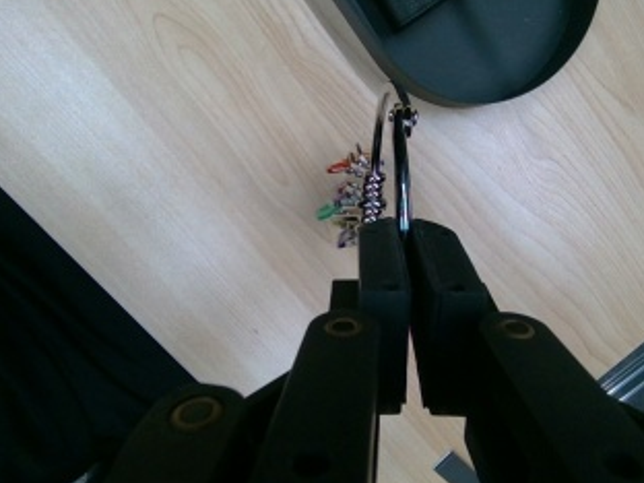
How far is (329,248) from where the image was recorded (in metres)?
0.31

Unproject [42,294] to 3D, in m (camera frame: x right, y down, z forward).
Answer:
(-0.182, 0.035, 0.313)

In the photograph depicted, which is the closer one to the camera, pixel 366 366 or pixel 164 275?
pixel 366 366

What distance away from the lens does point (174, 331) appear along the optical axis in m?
0.32

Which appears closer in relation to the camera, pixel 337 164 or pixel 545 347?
pixel 545 347

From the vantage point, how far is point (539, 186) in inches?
12.28

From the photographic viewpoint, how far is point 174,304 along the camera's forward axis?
31.3cm

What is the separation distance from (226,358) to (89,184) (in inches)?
5.65

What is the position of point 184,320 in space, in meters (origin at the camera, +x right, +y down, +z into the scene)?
(-0.092, 0.054, 0.316)

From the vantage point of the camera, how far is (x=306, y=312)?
0.32 metres

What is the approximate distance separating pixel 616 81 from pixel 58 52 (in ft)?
1.20

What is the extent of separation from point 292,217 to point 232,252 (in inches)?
1.83

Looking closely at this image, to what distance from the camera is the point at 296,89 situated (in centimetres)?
29.0

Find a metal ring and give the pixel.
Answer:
[399,157]

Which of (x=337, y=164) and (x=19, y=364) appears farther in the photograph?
(x=19, y=364)

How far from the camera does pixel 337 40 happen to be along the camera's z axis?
28.5 cm

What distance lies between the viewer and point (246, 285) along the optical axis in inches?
12.34

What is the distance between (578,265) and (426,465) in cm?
19.9
